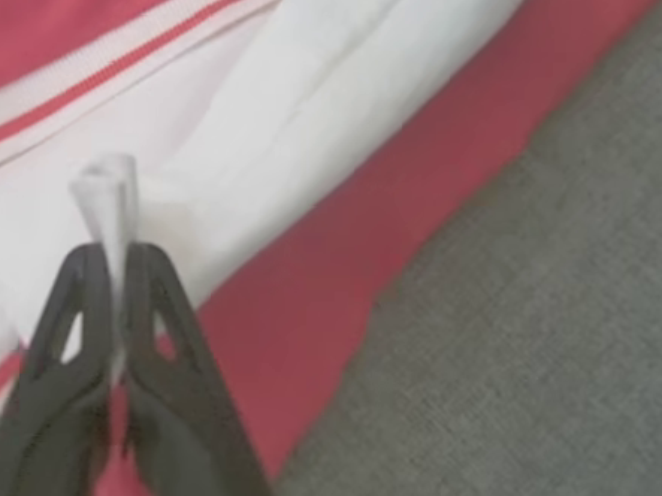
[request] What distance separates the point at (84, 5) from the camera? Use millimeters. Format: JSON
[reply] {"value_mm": 160}
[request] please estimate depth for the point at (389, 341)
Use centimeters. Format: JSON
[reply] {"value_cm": 17}
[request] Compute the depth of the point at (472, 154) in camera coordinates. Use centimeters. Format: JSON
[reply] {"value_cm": 18}
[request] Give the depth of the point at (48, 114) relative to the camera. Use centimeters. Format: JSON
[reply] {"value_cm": 15}
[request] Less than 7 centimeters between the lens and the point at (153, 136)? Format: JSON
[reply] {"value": false}
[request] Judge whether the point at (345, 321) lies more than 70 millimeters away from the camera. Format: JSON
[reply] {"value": true}
